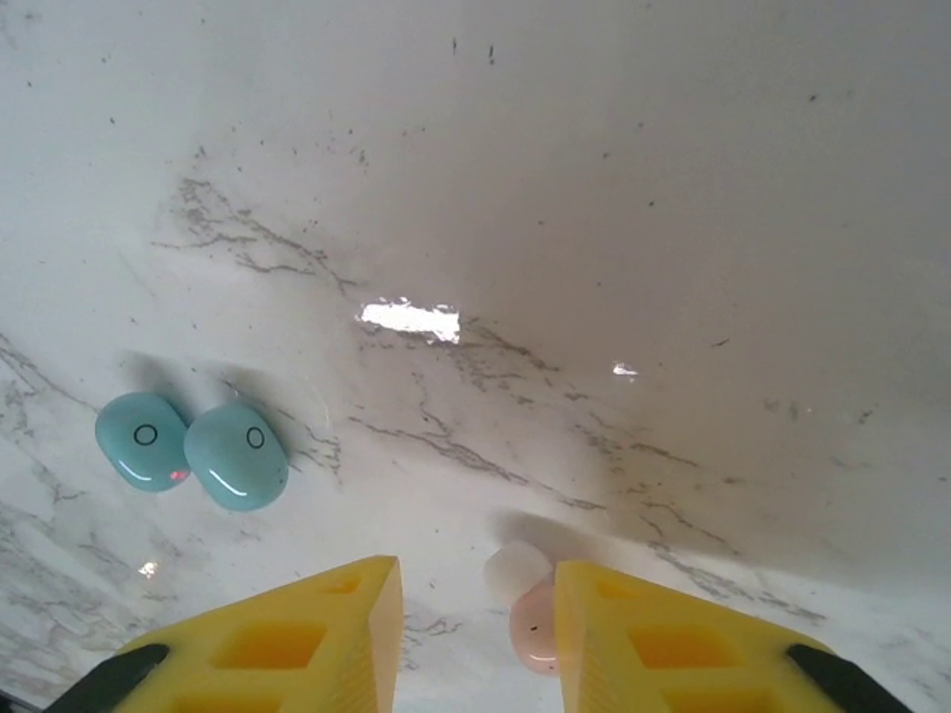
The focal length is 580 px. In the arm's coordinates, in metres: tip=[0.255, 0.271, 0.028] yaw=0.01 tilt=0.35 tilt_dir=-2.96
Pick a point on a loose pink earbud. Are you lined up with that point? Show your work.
Loose pink earbud: at (528, 617)
Spot straight below the gripper: (510, 515)
Gap right in the picture ≈ 0.006 m
Gap up in the picture ≈ -0.014 m
Picture right, in the arm's axes = (cos(yaw), sin(yaw)) = (cos(0.01), sin(0.01)) = (1.000, 0.010)
Picture up, in the arm's axes = (-sin(yaw), cos(yaw)) = (-0.010, 1.000)
Move = gap right × picture right + gap up × picture up = 0.006 × (1.000, 0.010) + (-0.014) × (-0.010, 1.000) = (0.006, -0.014) m
Target = tip + move = (0.255, 0.271) + (0.006, -0.014) = (0.261, 0.257) m
Length of the move = √(0.006² + (-0.014)²) = 0.015 m
Lined up (within 0.02 m)? 0.015 < 0.02, so yes
